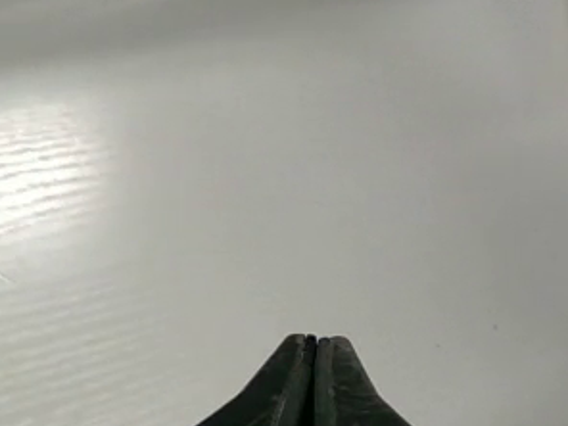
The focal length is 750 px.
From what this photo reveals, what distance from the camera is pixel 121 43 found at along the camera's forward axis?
31.6cm

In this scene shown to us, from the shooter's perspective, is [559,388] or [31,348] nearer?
[31,348]

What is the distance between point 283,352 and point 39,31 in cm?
21.1

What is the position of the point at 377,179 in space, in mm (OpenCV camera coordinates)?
(47, -16, 374)

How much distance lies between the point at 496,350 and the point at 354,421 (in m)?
0.312

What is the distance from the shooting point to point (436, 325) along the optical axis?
366 mm

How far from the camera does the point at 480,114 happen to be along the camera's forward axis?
0.440 metres

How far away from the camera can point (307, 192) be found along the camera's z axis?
34.6 centimetres

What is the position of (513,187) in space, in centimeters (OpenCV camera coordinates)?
(13.6, -1.5, 43.7)

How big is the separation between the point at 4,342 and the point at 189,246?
0.263 feet

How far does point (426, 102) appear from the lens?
1.360 feet

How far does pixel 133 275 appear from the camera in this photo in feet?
0.936

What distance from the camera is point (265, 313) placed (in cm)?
31.3

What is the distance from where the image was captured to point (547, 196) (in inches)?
17.87

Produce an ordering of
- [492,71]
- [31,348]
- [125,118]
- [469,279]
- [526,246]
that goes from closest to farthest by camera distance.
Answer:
[31,348]
[125,118]
[469,279]
[526,246]
[492,71]

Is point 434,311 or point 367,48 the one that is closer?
point 434,311

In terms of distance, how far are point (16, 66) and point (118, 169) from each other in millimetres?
51

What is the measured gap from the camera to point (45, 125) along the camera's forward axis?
28.6 cm

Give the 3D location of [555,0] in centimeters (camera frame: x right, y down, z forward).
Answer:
(19.4, -15.1, 53.1)

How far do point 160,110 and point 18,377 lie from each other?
12.2cm

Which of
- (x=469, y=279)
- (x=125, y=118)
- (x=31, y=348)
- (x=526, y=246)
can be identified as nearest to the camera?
(x=31, y=348)

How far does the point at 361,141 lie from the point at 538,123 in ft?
0.514

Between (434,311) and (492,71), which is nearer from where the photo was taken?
(434,311)
